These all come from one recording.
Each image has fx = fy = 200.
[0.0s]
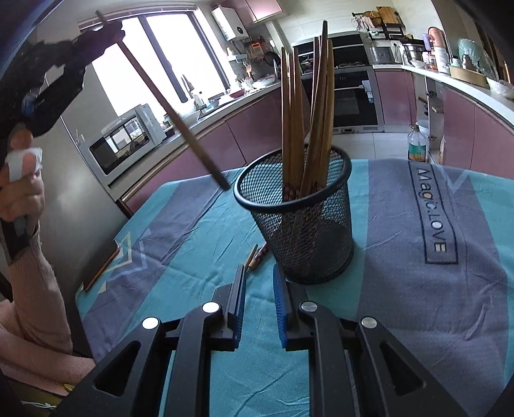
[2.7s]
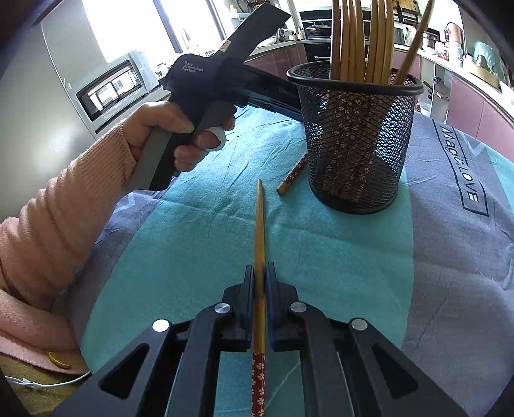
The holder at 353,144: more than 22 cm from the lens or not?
no
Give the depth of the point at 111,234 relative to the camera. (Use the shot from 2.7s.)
20.6 cm
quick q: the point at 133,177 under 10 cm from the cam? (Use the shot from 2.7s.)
no
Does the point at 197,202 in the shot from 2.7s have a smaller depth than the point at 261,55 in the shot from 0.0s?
yes
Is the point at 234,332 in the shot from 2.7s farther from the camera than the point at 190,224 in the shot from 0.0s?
no
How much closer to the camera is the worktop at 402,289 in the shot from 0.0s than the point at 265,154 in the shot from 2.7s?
8.4 cm
